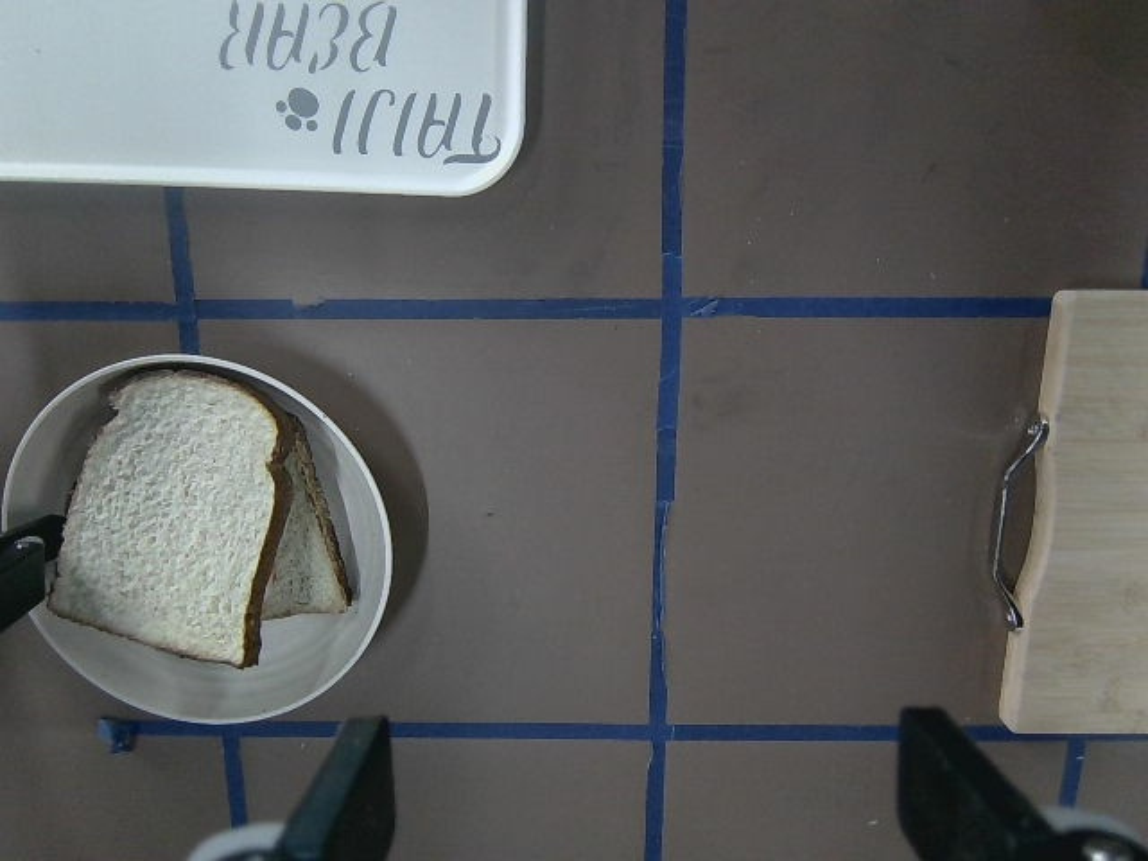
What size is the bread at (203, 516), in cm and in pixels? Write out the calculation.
Real span ≈ 13.2 cm
Edges: (79, 477), (339, 560)
Apparent span = √((339 - 79)² + (560 - 477)²) = 273 px
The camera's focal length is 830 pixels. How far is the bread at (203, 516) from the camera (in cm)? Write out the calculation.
Depth = focal length · real span / apparent span = 830 · 13.2 / 273 = 40.1 cm
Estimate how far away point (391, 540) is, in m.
0.449
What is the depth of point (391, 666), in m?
0.466
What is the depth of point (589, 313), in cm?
41.9
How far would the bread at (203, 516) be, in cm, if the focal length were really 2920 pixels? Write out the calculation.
Depth = focal length · real span / apparent span = 2920 · 13.2 / 273 = 141.2 cm
